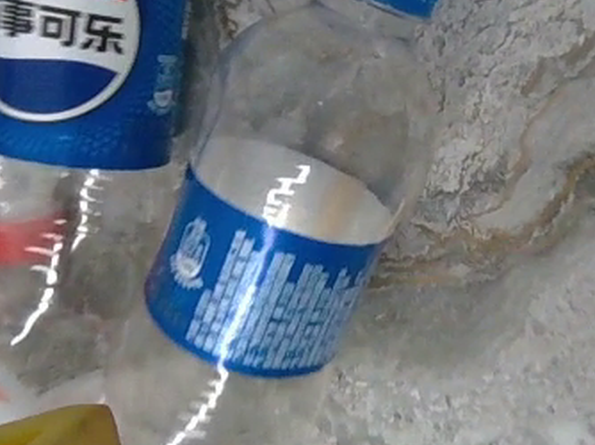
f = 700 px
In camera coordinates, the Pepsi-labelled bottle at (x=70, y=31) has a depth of 19.3 cm.
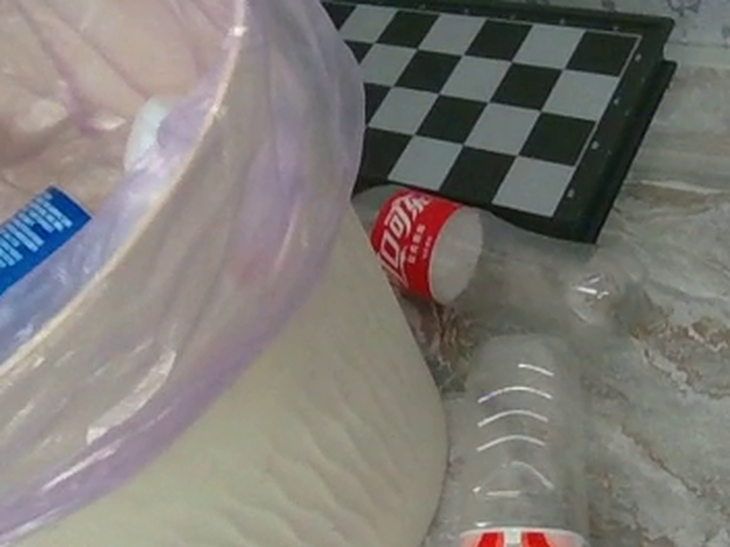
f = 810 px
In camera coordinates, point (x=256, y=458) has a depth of 27.8 cm.
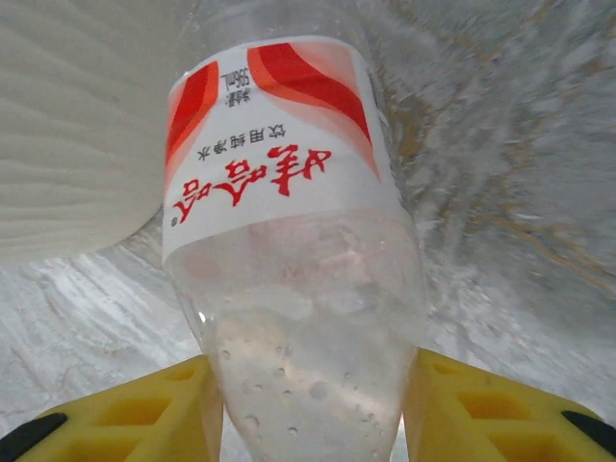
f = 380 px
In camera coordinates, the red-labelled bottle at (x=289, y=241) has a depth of 7.4 cm.
